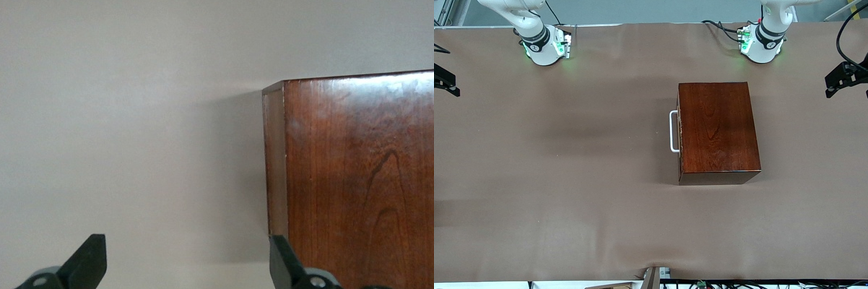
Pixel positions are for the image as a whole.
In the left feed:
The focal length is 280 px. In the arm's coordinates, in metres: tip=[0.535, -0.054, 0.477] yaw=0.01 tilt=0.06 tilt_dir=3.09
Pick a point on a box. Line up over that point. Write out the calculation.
Box: at (362, 185)
Where the gripper would land: (213, 153)
Offset right in the picture ≈ 0.231 m
Offset up in the picture ≈ -0.025 m
Picture right, in the arm's axes = (cos(yaw), sin(yaw)) = (cos(0.01), sin(0.01)) = (1.000, 0.010)
Picture up, in the arm's axes = (-sin(yaw), cos(yaw)) = (-0.010, 1.000)
Move = offset right · picture right + offset up · picture up = 0.231 · (1.000, 0.010) + (-0.025) · (-0.010, 1.000) = (0.231, -0.023) m
Goal = tip + move = (0.535, -0.054) + (0.231, -0.023) = (0.766, -0.077) m
Distance to move = √(0.231² + (-0.023)²) = 0.232 m
Lined up before moving (within 0.02 m)? 0.232 ≥ 0.02, so no
